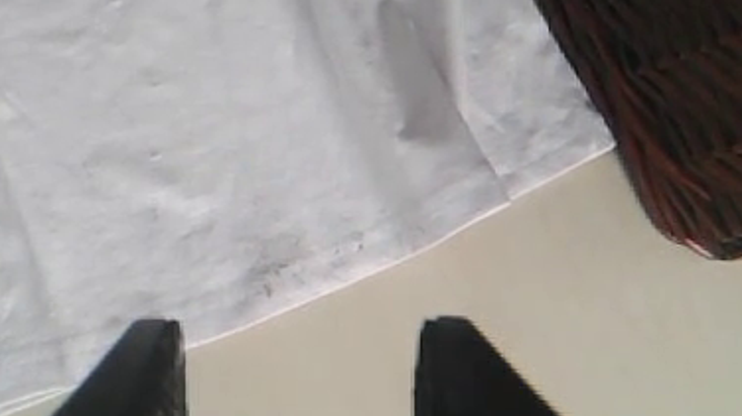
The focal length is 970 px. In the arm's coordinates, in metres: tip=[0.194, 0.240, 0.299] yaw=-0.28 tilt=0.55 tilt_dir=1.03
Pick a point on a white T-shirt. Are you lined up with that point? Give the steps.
White T-shirt: at (119, 22)
Going straight down, the gripper lands at: (173, 315)
Gap right in the picture ≈ -0.028 m
Gap up in the picture ≈ 0.129 m
Picture right, in the arm's axes = (cos(yaw), sin(yaw)) = (cos(-0.28), sin(-0.28)) = (0.961, -0.276)
Picture up, in the arm's axes = (-sin(yaw), cos(yaw)) = (0.276, 0.961)
Move = gap right × picture right + gap up × picture up = -0.028 × (0.961, -0.276) + 0.129 × (0.276, 0.961) = (0.009, 0.132) m
New position = tip + move = (0.194, 0.240) + (0.009, 0.132) = (0.203, 0.372) m
Length of the move = √(0.009² + 0.132²) = 0.132 m
Lined up (within 0.02 m)? 0.132 ≥ 0.02, so no
